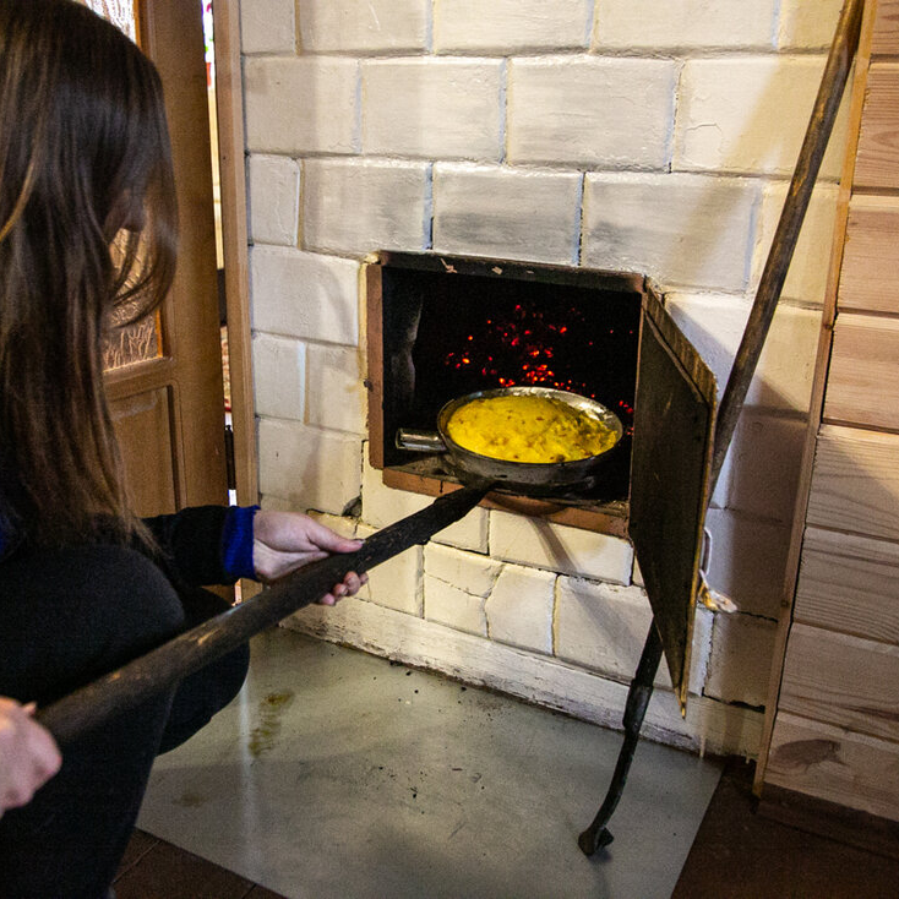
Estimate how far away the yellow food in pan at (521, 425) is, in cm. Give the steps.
Edges: (445, 425), (615, 433)
Actual size ≈ 31.3 cm
Apparent size = √((615 − 445)² + (433 − 425)²) = 170 px
Focal length ≈ 960 px
Distance from the camera = focal length × actual size ÷ apparent size = 960 × 31.3 ÷ 170 = 176.8 cm
